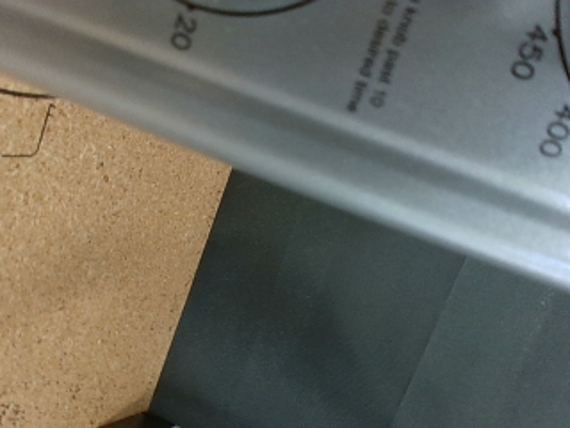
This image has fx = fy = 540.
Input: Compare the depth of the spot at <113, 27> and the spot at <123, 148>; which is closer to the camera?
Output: the spot at <113, 27>
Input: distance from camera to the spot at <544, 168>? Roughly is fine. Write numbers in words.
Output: sixty-six millimetres
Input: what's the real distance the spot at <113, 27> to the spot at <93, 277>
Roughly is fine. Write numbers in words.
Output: two hundred fifty-eight millimetres
